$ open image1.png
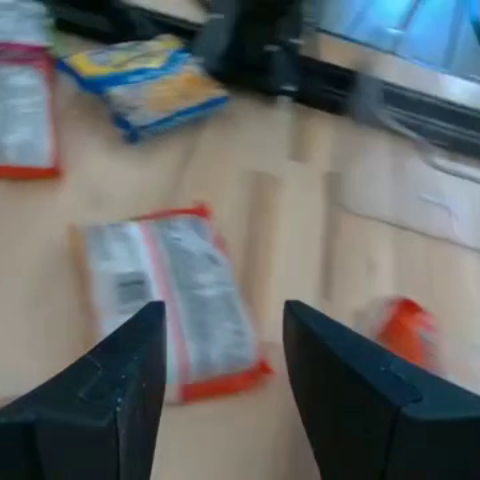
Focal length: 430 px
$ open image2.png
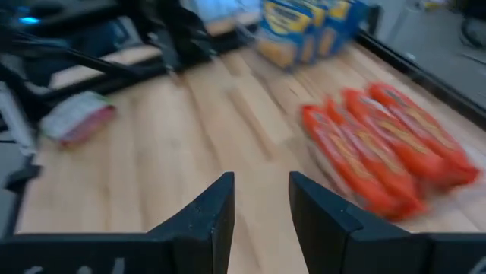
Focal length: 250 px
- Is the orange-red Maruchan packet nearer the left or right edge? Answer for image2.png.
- Right.
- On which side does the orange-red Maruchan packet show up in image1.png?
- Left.
